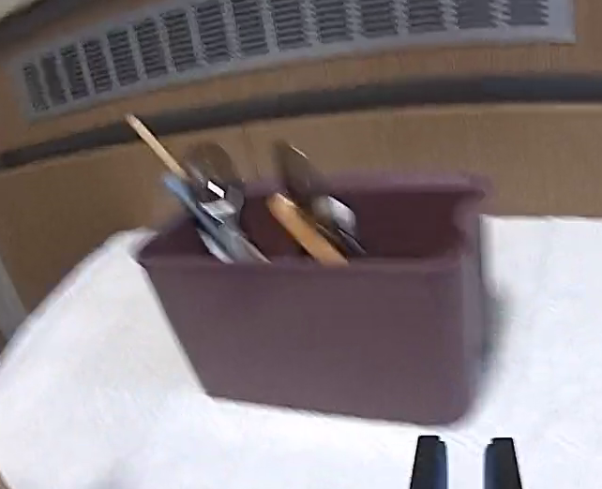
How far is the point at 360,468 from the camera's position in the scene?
276 millimetres

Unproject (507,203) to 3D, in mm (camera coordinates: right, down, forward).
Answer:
(168, -35, 452)

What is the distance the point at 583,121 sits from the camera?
0.392 metres

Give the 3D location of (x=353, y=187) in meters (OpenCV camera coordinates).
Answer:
(0.028, -0.031, 0.320)

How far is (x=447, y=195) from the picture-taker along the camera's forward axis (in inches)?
11.63

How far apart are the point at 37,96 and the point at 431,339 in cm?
55.8

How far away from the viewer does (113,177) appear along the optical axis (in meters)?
0.620

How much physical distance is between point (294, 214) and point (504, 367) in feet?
0.479

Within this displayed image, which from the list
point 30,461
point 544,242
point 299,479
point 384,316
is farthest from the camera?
point 544,242

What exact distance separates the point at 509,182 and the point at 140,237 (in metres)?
0.377

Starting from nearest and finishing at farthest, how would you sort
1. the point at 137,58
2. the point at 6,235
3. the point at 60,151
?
the point at 137,58 → the point at 60,151 → the point at 6,235

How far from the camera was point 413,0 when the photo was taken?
40.2cm

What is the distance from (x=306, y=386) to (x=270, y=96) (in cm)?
28.1

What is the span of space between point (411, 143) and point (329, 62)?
0.096 meters

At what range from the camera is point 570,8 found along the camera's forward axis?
35.6cm

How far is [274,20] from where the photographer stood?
1.494 feet

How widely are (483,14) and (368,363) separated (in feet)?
0.885

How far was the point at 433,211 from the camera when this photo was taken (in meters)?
0.303

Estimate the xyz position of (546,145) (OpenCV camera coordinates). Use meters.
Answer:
(0.186, -0.080, 0.415)

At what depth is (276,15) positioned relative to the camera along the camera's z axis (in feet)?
1.487

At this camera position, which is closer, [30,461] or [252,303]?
[252,303]

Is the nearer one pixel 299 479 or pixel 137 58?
pixel 299 479
